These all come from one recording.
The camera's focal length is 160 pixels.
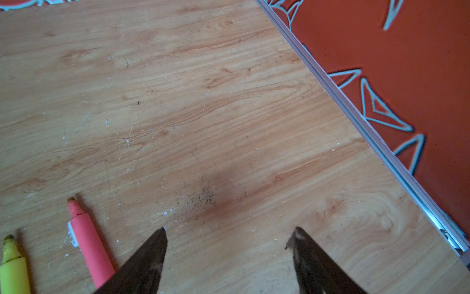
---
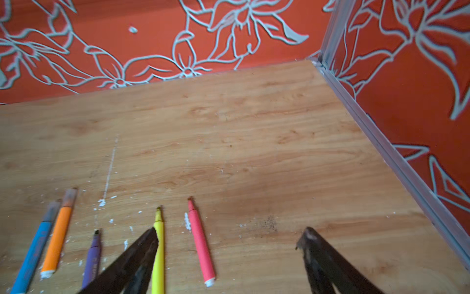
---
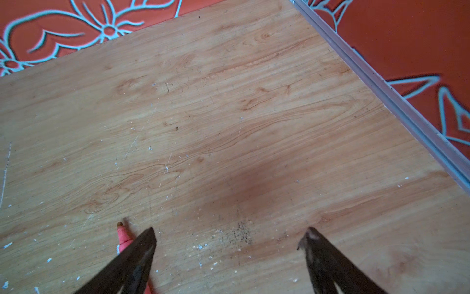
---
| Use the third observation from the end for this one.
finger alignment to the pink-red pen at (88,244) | 13.1 centimetres to the left / 6.3 centimetres down |
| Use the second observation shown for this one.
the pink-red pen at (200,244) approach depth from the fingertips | 9.4 centimetres |
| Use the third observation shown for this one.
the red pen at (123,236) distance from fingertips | 15.9 centimetres |
